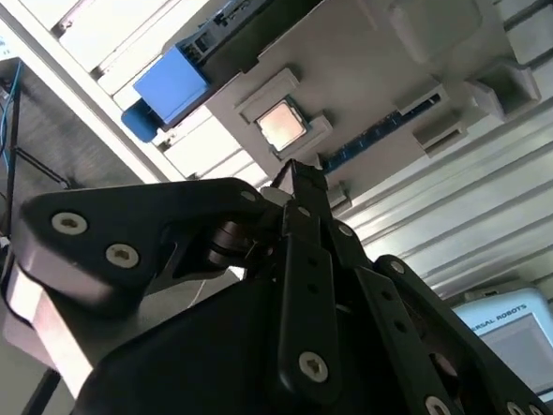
Query: Say the depth of the point at <424, 77>.
Result: 29.4 cm
Query: What's the length of the vector from the point at <424, 77> to the point at <207, 3>?
Result: 17.7 cm
Query: How far do you reckon the point at <322, 69> is from the point at <464, 262>?
Result: 26.3 cm
Query: I need the actual distance from the point at <549, 324> to the point at <67, 154>, not the on-screen one.
Result: 136.1 cm
Query: Can you tell how far the point at <464, 262> is from the camera?
Result: 40.4 cm
Query: Estimate the camera's range to the point at <67, 154>.
Result: 125.7 cm
